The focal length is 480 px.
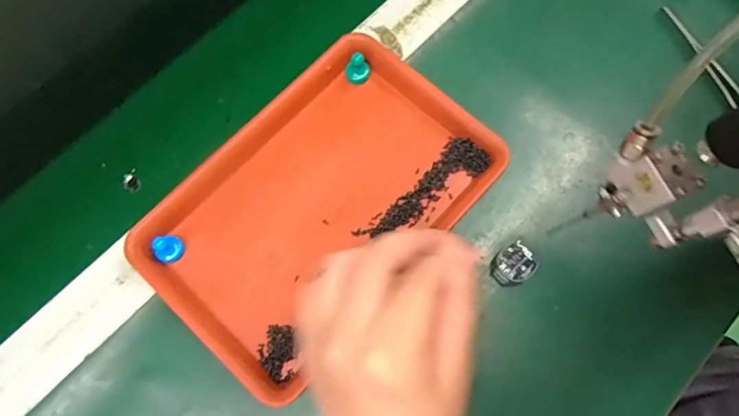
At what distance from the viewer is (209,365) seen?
315 mm

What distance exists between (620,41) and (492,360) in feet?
1.200

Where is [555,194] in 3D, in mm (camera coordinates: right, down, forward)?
(135, -10, 353)

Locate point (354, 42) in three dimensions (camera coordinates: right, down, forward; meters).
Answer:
(-0.011, -0.125, 0.366)

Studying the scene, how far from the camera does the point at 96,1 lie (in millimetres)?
544

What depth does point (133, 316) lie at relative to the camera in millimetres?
325

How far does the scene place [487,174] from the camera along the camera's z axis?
0.347 m

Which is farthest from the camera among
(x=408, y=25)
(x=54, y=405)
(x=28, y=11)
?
(x=28, y=11)

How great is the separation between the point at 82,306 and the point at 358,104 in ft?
0.796

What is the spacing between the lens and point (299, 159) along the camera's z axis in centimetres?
35.0

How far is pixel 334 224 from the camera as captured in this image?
1.126 feet

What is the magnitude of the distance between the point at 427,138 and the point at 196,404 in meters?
0.244

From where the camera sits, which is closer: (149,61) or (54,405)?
(54,405)

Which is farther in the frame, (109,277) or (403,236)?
(109,277)

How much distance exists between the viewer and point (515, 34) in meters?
0.403

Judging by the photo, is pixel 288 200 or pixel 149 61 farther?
pixel 149 61

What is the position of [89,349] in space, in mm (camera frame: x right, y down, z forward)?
(-189, 95, 319)

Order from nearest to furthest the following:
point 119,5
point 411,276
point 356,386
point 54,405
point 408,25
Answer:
point 356,386, point 411,276, point 54,405, point 408,25, point 119,5

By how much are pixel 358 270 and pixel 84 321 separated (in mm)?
209

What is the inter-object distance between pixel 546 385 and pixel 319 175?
1.271 feet

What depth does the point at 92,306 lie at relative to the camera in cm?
32.5

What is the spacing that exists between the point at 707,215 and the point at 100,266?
14.14 inches

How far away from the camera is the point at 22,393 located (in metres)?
0.309
